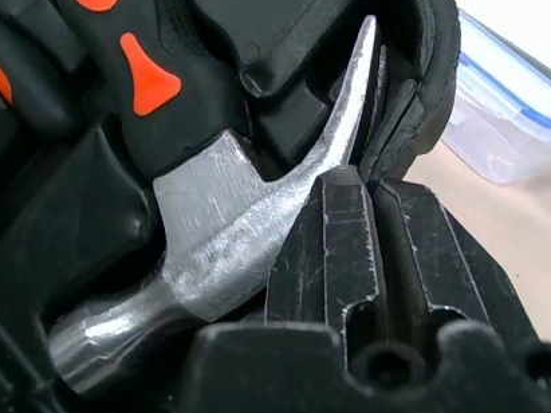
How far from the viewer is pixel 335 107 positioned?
119 millimetres

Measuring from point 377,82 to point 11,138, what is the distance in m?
0.102

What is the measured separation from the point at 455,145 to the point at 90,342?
0.339m

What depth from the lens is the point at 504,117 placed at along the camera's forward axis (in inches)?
14.69

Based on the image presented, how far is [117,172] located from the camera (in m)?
0.137

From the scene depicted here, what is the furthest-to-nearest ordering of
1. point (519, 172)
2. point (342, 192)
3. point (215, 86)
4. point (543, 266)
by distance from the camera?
point (519, 172)
point (543, 266)
point (215, 86)
point (342, 192)

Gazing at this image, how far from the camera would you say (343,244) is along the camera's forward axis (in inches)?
2.91

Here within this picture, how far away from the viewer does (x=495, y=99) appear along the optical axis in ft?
1.234

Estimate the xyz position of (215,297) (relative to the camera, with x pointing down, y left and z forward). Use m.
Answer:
(0.020, 0.013, 0.120)

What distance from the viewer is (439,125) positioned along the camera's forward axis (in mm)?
116

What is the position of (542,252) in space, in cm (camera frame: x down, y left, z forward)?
(3.2, -18.5, 35.7)

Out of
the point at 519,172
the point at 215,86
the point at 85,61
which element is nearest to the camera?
the point at 215,86

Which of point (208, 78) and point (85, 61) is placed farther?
point (85, 61)

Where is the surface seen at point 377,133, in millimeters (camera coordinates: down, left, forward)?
(-16, -22, 114)

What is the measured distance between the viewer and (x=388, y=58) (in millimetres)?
125

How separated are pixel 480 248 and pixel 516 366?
2.2 centimetres

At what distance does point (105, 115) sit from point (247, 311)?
0.209 feet

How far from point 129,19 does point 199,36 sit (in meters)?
0.019

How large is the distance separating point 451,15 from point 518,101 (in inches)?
11.52

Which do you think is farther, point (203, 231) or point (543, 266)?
point (543, 266)

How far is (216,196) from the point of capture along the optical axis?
0.414ft

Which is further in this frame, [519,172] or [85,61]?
[519,172]

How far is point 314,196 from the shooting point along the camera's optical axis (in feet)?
0.315
